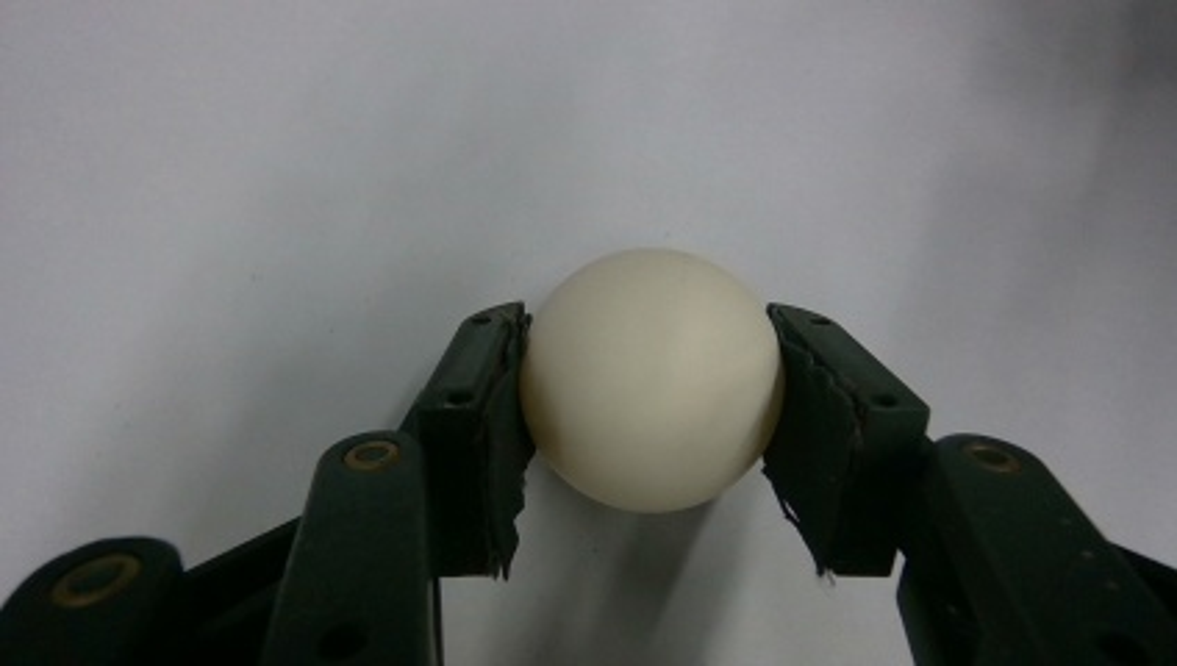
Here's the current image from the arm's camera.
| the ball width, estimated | 3.5 centimetres. |
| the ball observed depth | 6.9 centimetres. |
